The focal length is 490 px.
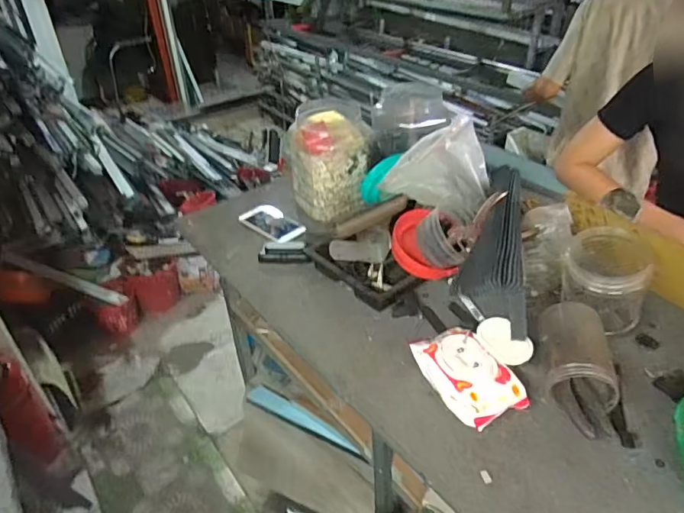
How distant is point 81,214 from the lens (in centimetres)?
212.6

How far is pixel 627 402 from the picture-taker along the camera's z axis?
676 mm

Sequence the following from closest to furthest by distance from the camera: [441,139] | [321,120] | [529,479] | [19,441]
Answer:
[529,479] → [441,139] → [321,120] → [19,441]

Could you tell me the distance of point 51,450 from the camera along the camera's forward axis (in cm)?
151.0

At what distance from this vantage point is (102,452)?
1.798 m

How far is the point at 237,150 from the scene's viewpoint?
8.954ft

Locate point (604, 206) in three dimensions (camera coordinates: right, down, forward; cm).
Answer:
(39.7, -7.6, 73.6)

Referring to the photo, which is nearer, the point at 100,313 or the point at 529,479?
the point at 529,479

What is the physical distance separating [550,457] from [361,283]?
38.8cm

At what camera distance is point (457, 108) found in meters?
2.459

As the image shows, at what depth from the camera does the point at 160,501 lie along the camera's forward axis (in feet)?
5.416

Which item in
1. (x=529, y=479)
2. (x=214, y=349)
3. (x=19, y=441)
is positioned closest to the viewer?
(x=529, y=479)

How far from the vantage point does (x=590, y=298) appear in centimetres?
71.7

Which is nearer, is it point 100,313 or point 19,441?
point 19,441

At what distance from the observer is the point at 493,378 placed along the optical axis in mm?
667

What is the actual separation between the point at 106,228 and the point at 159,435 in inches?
38.04

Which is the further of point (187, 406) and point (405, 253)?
point (187, 406)

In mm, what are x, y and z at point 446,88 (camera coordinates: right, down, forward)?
(563, -906, 2627)

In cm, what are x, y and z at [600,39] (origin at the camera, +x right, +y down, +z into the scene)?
(73.8, -62.0, 138.8)

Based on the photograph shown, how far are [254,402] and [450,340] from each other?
0.781 meters

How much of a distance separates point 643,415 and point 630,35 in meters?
1.127

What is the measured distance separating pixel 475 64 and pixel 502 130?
0.556m

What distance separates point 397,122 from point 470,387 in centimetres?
67.0
